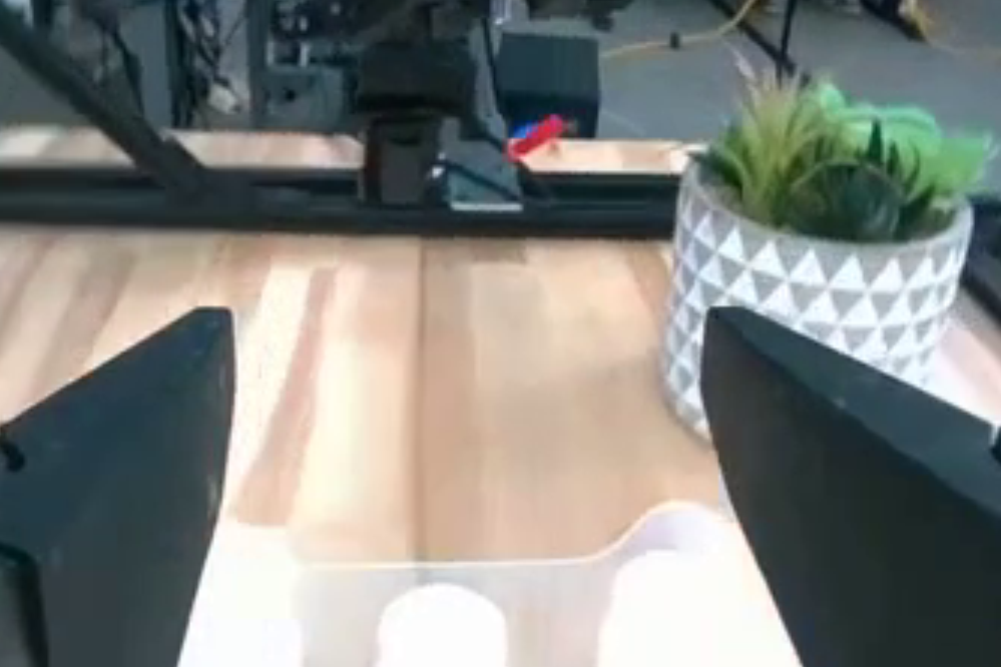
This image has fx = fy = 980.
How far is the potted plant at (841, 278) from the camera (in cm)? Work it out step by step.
True size ≈ 12.0 cm
Edge pixels: (678, 236), (948, 306)
Size in pixels = √((948 - 678)² + (306 - 236)²) = 279 px
Distance = focal length · true size / size in pixels = 980 · 12.0 / 279 = 42.2 cm
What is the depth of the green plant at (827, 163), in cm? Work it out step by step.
True size ≈ 10.7 cm
Edge pixels: (720, 135), (964, 200)
Size in pixels = √((964 - 720)² + (200 - 135)²) = 253 px
Distance = focal length · true size / size in pixels = 980 · 10.7 / 253 = 41.4 cm
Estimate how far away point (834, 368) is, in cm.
9.1
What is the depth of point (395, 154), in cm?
66.6
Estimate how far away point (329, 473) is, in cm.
46.7
